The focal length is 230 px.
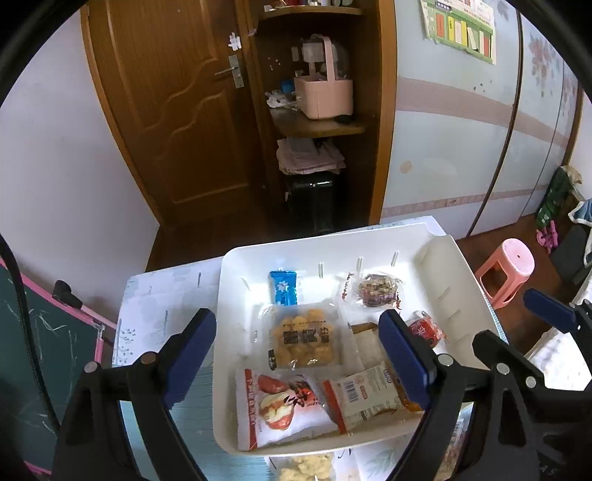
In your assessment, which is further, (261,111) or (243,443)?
(261,111)

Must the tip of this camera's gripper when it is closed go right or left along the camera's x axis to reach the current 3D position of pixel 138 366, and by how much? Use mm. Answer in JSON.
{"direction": "left", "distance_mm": 56}

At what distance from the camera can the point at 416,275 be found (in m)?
0.330

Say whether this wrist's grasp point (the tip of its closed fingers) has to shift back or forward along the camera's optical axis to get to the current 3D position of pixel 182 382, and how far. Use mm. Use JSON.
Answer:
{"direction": "back", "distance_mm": 61}

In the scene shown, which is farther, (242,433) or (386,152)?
(386,152)

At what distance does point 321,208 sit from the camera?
3.565 feet

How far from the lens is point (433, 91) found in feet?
1.640

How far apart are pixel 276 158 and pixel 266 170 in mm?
104

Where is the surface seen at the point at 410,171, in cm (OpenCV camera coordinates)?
(44.1, -30.1, 74.8)

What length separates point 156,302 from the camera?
1.151 ft

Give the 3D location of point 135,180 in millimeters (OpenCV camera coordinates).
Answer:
(-1017, -451, 1152)

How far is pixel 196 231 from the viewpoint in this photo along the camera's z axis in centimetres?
143.8

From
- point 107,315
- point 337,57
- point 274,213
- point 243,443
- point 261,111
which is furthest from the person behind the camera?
point 274,213

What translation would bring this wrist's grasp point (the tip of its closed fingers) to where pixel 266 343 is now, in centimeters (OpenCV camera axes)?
(-3.3, 7.5, 12.5)

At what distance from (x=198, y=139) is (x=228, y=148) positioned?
18.5 centimetres

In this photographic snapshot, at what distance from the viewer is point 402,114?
1.863 feet

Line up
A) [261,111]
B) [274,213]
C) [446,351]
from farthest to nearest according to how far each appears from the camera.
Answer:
1. [274,213]
2. [261,111]
3. [446,351]

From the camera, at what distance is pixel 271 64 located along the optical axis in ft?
2.768

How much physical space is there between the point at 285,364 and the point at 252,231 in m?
1.199

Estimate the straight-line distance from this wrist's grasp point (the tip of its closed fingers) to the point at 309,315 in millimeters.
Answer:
145

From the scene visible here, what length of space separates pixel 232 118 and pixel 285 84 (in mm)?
341

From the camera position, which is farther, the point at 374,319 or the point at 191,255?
the point at 191,255

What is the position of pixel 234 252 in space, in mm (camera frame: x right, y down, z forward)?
(-77, 2, 289)

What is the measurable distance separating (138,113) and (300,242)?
129.3cm

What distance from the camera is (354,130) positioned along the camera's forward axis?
661mm

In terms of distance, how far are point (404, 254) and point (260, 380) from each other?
0.899 ft

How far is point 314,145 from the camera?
1.030m
